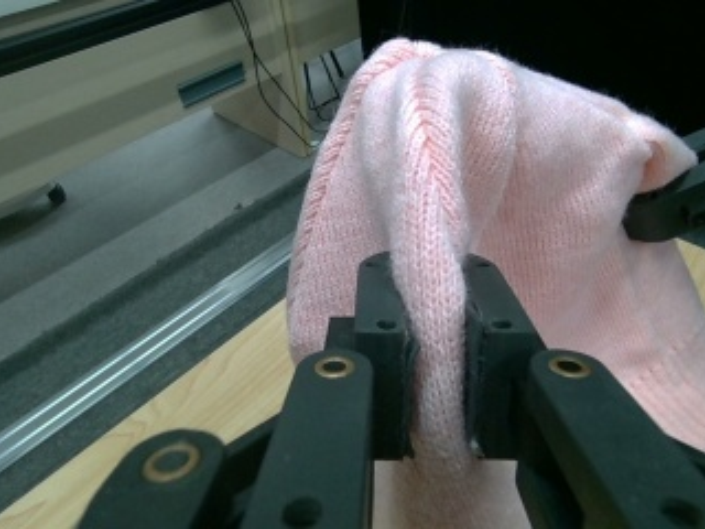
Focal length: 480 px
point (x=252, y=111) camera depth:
176.8cm.
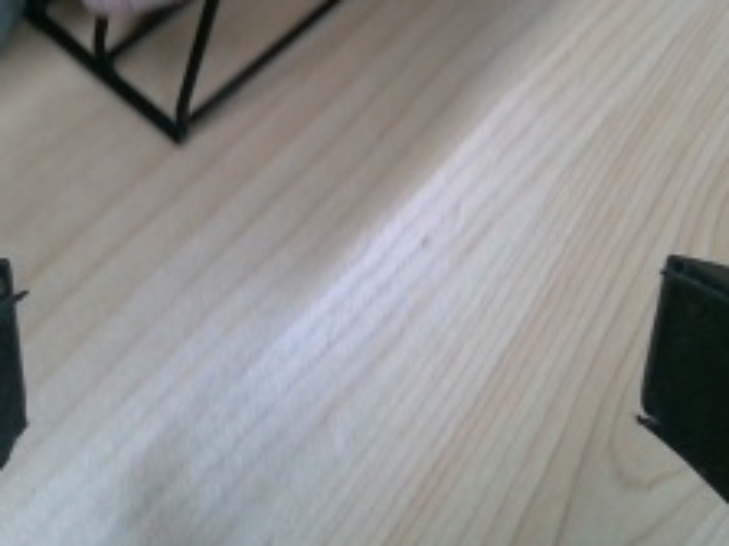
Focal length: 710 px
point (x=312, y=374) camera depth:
16.4cm.
